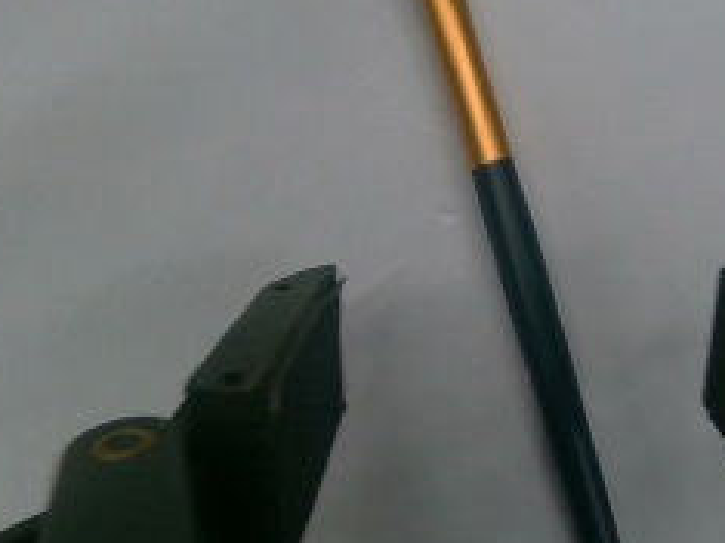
<question>Report the depth value at the brush seen at (x=532, y=294). In centimeters, please.</question>
<answer>11.1 centimetres.</answer>
<question>Report the depth value at point (x=532, y=211). In centimeters, please.</question>
<answer>11.8 centimetres.</answer>
<question>Report the depth value at point (x=168, y=146). In centimeters, please.</question>
<answer>12.7 centimetres.</answer>
<question>Report the depth value at point (x=118, y=254). In centimeters, please.</question>
<answer>12.7 centimetres.</answer>
<question>Report the depth value at point (x=291, y=69). In centimeters, please.</question>
<answer>12.5 centimetres.</answer>
<question>Report the depth value at point (x=529, y=442). In centimeters, please.</question>
<answer>11.5 centimetres.</answer>
